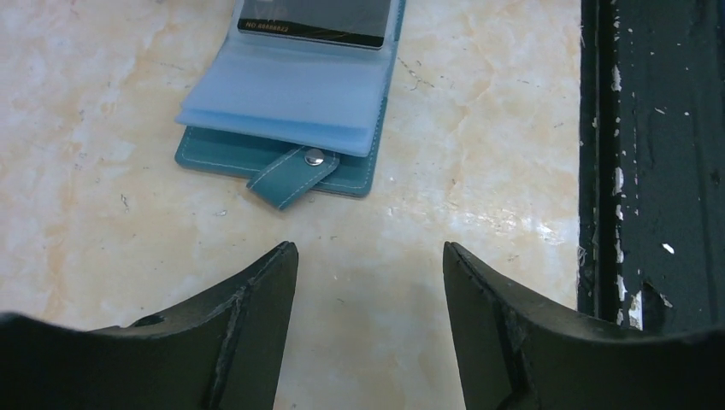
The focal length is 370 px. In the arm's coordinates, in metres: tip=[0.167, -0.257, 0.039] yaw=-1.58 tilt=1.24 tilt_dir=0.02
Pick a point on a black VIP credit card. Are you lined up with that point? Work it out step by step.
Black VIP credit card: at (343, 21)
Going straight down, the gripper lands at: (373, 267)
Offset right in the image ~ -0.015 m
Offset up in the image ~ 0.137 m
Image right, in the arm's axes = (cos(yaw), sin(yaw)) = (cos(-1.58), sin(-1.58)) = (-0.009, -1.000)
Image up, in the arm's axes = (-sin(yaw), cos(yaw)) = (1.000, -0.009)
Move = offset right * image right + offset up * image up = -0.015 * (-0.009, -1.000) + 0.137 * (1.000, -0.009) = (0.137, 0.014) m
Goal = tip + move = (0.167, -0.257) + (0.137, 0.014) = (0.304, -0.243) m
Distance to move = sqrt(0.137**2 + 0.014**2) = 0.138 m
Lined up (within 0.02 m)? 0.138 >= 0.02, so no
